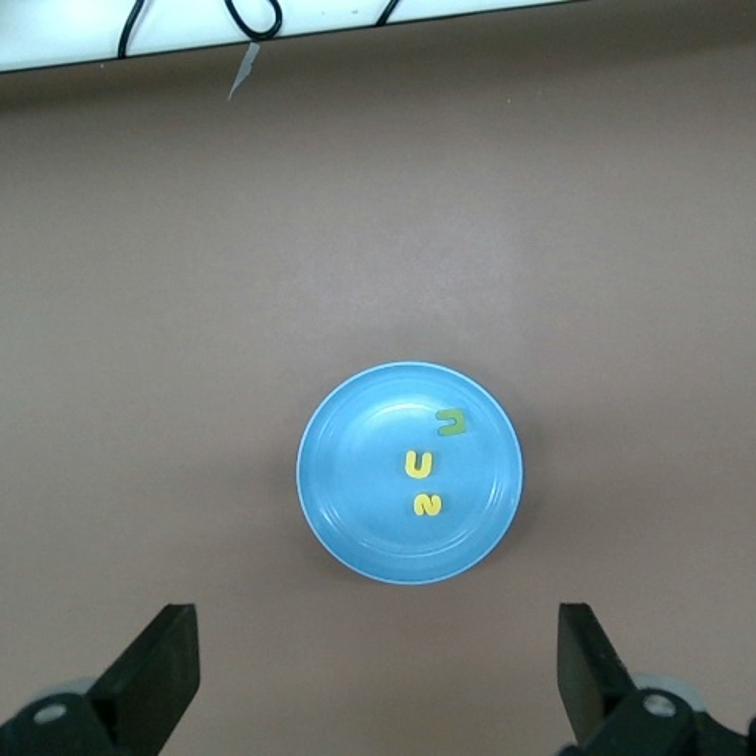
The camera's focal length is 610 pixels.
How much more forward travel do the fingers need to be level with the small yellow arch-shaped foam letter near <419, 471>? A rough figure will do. 38 cm
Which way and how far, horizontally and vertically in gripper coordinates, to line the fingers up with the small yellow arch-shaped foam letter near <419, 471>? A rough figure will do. 1 cm right, then 5 cm down
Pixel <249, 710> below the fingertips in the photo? yes
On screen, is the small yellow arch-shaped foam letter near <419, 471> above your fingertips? yes
